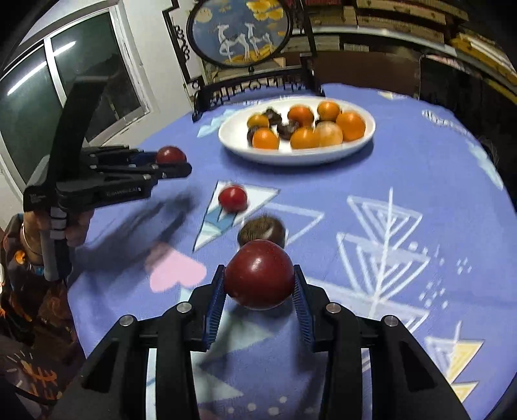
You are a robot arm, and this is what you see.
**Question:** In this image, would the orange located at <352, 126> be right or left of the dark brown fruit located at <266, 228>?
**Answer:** right

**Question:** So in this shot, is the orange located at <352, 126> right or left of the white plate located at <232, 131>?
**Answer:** right

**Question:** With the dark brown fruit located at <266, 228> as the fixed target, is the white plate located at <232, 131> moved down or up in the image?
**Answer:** down

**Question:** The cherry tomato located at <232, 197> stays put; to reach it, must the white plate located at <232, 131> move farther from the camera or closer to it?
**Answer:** closer

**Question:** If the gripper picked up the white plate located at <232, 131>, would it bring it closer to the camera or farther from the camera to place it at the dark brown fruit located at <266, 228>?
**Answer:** closer

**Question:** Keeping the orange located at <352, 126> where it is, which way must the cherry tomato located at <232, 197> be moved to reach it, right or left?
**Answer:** right

